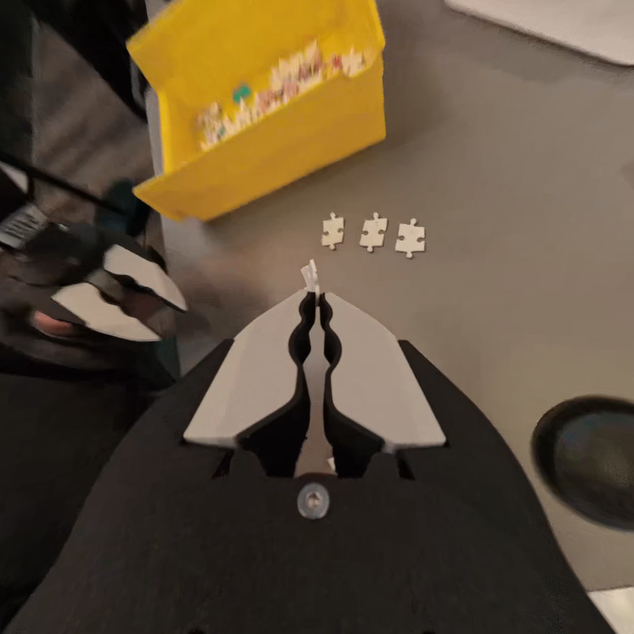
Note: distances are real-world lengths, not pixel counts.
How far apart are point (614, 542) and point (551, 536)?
0.254 metres

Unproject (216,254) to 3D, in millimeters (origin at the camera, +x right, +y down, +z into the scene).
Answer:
(-141, -87, 371)

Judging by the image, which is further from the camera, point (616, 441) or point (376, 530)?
point (616, 441)

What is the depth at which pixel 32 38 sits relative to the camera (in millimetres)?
2534

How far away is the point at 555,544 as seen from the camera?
0.047 metres

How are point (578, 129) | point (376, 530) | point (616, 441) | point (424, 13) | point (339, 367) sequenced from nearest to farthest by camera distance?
point (376, 530) → point (339, 367) → point (616, 441) → point (578, 129) → point (424, 13)

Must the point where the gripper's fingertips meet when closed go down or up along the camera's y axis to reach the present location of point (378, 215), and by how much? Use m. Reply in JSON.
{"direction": "up", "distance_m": 0.098}

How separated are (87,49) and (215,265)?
883mm

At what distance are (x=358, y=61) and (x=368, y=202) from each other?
0.580 ft

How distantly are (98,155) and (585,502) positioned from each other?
259.6 cm

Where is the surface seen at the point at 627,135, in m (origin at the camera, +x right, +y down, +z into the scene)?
(0.253, -0.147, 0.217)

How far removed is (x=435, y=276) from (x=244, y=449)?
247mm

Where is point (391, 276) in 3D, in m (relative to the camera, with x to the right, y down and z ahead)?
(0.077, -0.042, 0.276)

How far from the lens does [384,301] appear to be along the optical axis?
275mm

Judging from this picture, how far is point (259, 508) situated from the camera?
48 millimetres

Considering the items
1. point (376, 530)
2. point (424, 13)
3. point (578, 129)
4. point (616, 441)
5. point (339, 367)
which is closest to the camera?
point (376, 530)

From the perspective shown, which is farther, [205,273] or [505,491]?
[205,273]

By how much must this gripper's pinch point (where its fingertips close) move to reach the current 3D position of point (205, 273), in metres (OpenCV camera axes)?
(-0.156, -0.050, 0.230)

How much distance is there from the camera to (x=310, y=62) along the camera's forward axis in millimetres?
340

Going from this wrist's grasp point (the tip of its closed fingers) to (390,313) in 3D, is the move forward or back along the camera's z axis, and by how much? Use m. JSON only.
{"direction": "forward", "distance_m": 0.128}

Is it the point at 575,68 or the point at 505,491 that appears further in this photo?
the point at 575,68

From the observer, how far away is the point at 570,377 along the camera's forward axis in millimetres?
211

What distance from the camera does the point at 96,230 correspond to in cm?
25.3

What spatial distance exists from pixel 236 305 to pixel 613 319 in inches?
14.24

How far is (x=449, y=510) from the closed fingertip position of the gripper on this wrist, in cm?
10.8

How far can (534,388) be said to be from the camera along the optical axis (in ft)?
0.719

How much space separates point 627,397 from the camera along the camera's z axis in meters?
0.198
